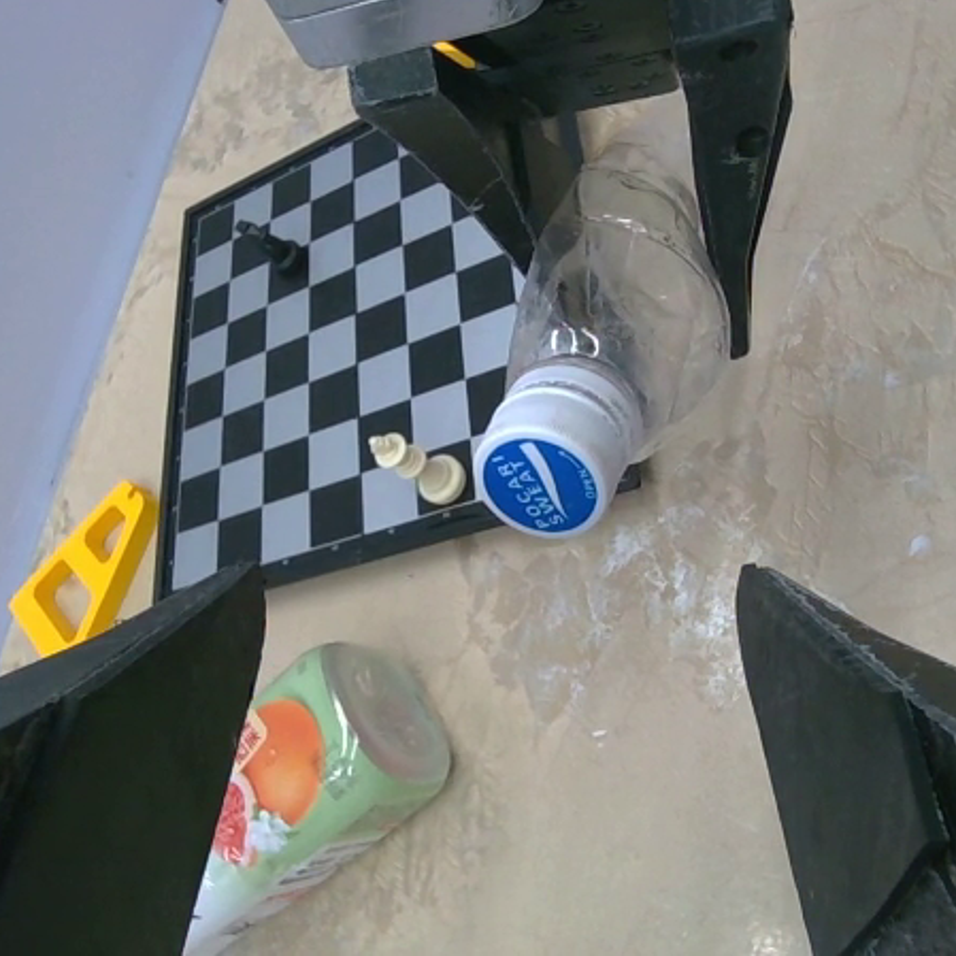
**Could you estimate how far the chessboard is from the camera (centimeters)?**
It's 48.9 centimetres away.

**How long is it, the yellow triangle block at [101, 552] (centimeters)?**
My estimate is 12.1 centimetres.

